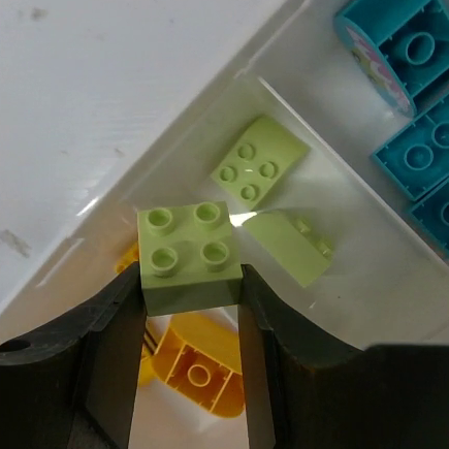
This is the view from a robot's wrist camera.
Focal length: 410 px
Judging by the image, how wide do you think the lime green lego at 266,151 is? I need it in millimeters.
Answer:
31 mm, roughly.
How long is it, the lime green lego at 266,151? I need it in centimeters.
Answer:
About 4.8 cm.
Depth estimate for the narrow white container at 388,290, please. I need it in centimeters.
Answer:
It's 22.7 cm away.
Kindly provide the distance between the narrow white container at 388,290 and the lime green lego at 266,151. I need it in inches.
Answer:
~4.1 in
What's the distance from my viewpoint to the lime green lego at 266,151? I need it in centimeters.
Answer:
Depth: 22.5 cm.
